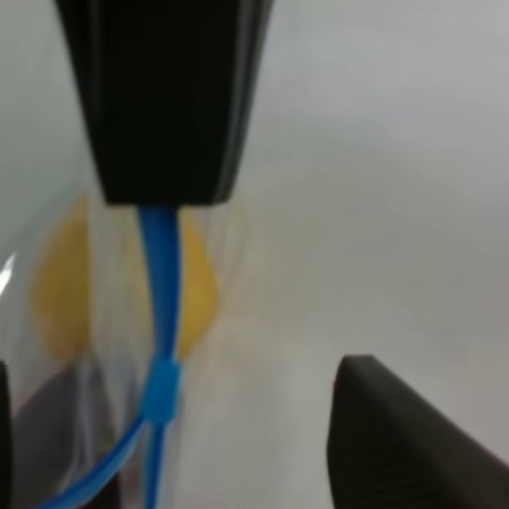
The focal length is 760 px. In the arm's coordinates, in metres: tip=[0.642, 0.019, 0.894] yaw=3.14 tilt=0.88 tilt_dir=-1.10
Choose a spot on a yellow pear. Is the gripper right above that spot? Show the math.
Yellow pear: at (60, 285)
Where the gripper would land: (405, 466)
Error right in the image ≈ -0.145 m
Error up in the image ≈ 0.086 m
Image right, in the arm's axes = (cos(yaw), sin(yaw)) = (cos(3.14), sin(3.14)) = (-1.000, 0.002)
Image up, in the arm's axes = (-sin(yaw), cos(yaw)) = (-0.002, -1.000)
Move = error right * image right + error up * image up = -0.145 * (-1.000, 0.002) + 0.086 * (-0.002, -1.000) = (0.145, -0.086) m
Target = tip + move = (0.642, 0.019) + (0.145, -0.086) = (0.787, -0.067) m
Length of the move = sqrt(0.145^2 + (-0.086)^2) = 0.169 m
Lined up (within 0.02 m)? 0.169 >= 0.02, so no
